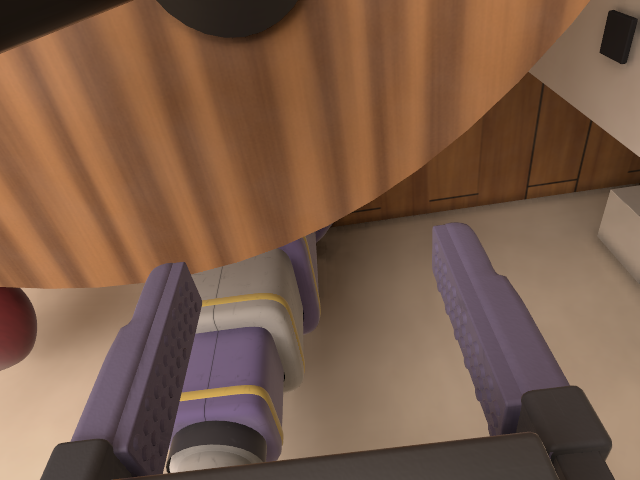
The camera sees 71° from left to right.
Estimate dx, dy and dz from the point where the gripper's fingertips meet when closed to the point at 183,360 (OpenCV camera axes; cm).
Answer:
(-3.3, 2.4, -1.5)

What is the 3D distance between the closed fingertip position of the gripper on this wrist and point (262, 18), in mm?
221

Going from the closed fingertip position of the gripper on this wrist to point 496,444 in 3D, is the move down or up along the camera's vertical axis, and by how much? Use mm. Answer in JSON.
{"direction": "down", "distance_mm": 22}

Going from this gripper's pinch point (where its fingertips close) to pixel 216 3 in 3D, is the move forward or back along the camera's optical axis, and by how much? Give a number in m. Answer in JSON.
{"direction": "forward", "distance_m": 0.148}

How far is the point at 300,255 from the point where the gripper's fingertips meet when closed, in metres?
0.614

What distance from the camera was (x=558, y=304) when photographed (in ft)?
3.264

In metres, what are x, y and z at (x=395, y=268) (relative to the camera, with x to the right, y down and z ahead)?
(0.195, 0.074, 1.163)

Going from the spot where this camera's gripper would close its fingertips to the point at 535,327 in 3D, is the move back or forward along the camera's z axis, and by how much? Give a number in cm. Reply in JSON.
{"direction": "back", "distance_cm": 3.9}

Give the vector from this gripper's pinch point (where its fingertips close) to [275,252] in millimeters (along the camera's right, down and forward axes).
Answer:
(-69, 13, 594)

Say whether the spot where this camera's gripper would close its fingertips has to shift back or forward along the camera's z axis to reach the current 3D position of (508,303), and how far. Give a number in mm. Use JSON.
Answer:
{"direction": "back", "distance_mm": 34}

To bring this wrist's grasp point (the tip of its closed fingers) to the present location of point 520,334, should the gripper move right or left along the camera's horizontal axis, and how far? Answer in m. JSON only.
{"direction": "right", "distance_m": 0.042}

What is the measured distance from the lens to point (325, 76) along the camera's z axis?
0.324 meters

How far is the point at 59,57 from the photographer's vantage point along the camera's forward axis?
1.012 ft

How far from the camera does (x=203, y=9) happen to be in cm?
28.2

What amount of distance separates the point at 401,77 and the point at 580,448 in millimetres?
297

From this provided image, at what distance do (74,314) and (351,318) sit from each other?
74.8 centimetres

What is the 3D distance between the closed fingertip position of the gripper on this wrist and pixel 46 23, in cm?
10.4

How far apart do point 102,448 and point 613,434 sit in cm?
91.4

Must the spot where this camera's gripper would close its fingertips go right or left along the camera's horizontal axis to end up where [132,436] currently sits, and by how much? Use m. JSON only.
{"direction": "left", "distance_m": 0.033}

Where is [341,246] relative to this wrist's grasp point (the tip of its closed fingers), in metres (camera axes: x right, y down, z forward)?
(0.063, 0.011, 1.137)
